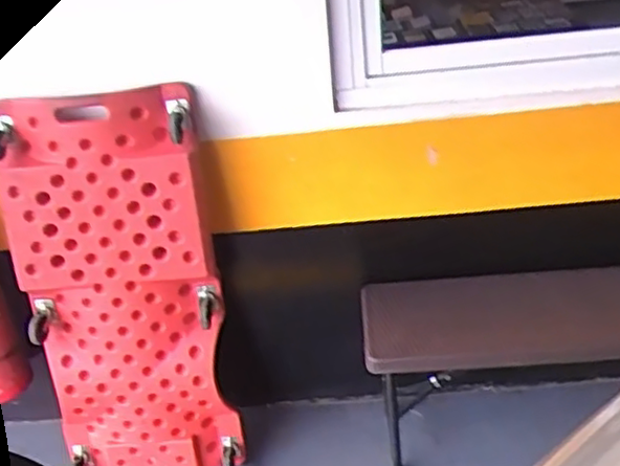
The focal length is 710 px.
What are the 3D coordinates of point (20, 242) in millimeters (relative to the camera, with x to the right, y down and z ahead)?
(-588, 19, 1442)

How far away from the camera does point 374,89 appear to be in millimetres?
1482

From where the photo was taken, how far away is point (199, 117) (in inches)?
54.04

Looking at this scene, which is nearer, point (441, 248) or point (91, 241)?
point (91, 241)

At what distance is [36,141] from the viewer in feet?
4.427

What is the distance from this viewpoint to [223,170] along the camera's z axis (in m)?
1.456

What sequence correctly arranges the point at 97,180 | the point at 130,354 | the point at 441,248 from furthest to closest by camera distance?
the point at 441,248, the point at 130,354, the point at 97,180

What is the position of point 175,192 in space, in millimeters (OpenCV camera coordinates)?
(-268, -81, 1415)

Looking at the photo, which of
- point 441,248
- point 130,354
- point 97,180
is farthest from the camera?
point 441,248

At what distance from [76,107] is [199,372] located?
644mm

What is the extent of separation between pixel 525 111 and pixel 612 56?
8.22 inches

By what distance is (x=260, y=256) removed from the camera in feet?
5.942

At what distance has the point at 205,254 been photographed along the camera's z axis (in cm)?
156.6

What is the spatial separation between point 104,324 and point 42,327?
0.426ft

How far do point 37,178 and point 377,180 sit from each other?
0.694m

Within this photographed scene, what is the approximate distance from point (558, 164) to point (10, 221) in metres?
1.186

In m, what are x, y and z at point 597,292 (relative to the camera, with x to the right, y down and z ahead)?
(0.655, 0.136, 1.623)

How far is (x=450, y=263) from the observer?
175.3cm

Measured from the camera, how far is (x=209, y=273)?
5.084 feet

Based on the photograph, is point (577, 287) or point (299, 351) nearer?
point (577, 287)

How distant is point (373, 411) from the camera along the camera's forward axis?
6.250 feet

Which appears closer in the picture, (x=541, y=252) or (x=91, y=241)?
(x=91, y=241)

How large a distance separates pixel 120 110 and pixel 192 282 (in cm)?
40.0
